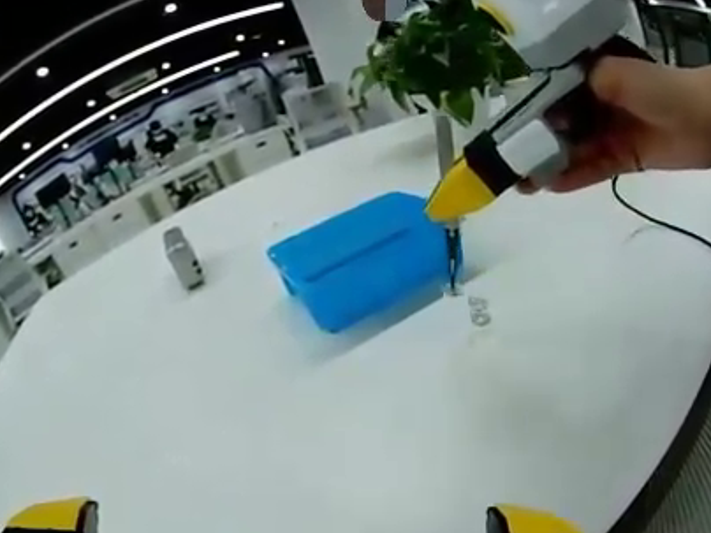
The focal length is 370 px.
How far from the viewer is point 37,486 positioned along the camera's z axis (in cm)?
20.9

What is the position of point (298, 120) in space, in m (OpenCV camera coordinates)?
(-0.406, -1.158, 2.739)

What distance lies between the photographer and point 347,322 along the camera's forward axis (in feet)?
1.032

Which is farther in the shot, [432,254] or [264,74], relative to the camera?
[264,74]

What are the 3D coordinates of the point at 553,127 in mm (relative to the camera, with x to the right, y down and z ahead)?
(104, -75, 164)

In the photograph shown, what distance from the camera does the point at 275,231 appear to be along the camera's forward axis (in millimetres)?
581

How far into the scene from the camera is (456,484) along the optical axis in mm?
170

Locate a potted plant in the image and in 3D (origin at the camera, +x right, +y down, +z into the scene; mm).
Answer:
(451,46), at (188, -407, 583)

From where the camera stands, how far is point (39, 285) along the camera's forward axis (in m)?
2.054

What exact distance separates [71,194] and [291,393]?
5.637 m

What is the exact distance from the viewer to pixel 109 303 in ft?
1.822

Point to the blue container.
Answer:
(361,259)

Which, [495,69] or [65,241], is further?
[65,241]

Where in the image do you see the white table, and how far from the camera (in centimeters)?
(241, 433), 23.6 centimeters

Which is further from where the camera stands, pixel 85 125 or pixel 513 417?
pixel 85 125

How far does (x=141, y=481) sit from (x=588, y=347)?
0.345 meters

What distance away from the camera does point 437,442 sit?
0.197m

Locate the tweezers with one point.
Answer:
(451, 255)

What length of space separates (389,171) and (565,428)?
0.599 m

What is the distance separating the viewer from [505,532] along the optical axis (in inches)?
2.94

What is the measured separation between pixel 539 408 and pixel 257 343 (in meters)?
0.246
